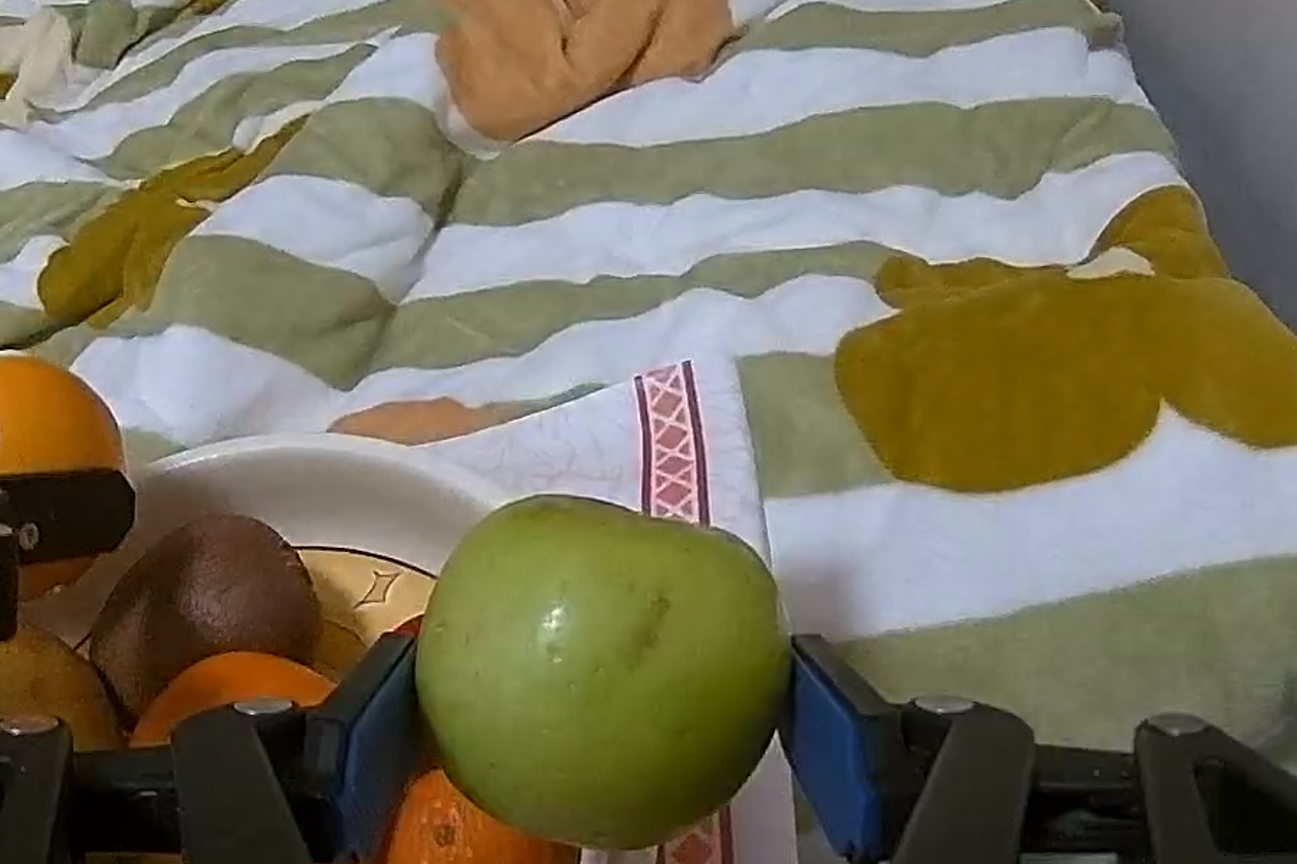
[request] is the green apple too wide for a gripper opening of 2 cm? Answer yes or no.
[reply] Yes
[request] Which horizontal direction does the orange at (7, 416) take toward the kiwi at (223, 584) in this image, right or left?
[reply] Right
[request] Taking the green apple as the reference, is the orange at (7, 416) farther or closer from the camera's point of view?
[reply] Farther
